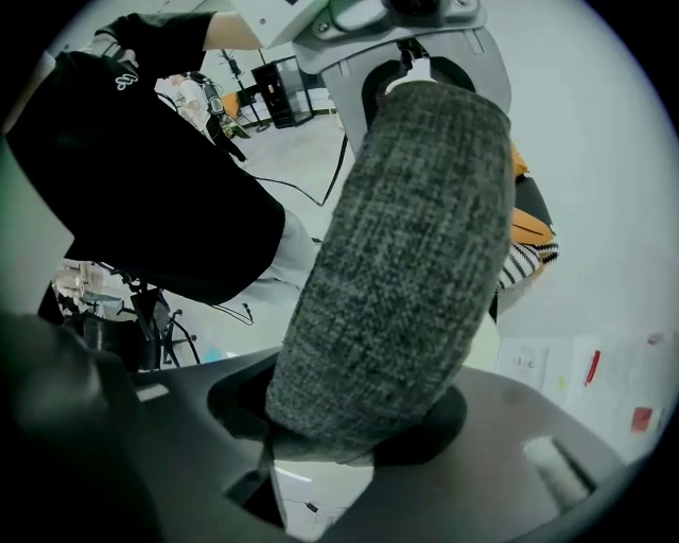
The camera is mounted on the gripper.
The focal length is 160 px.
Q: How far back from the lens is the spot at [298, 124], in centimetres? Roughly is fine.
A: 191cm
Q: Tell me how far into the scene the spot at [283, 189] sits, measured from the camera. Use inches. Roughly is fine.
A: 61in
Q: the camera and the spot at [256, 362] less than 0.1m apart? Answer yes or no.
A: yes
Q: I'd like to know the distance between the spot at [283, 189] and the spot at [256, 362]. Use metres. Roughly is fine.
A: 1.82m
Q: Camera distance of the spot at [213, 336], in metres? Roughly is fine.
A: 1.20m
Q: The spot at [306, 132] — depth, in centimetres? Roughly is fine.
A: 187cm
